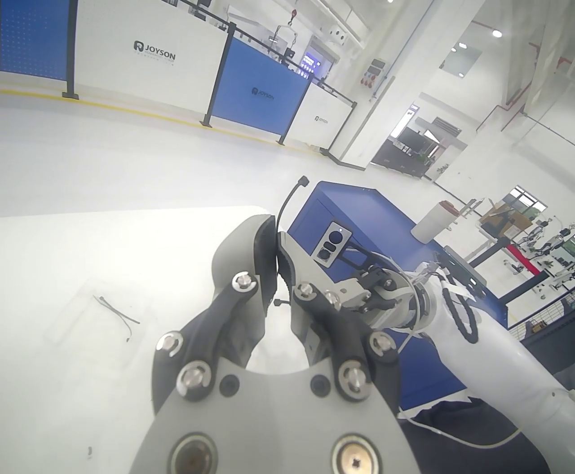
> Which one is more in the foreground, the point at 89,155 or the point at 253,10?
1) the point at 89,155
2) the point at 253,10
1
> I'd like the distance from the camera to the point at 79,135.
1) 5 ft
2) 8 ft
1
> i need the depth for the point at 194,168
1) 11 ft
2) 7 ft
2
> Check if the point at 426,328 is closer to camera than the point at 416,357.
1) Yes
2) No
1
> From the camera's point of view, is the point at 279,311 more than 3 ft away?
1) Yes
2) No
2
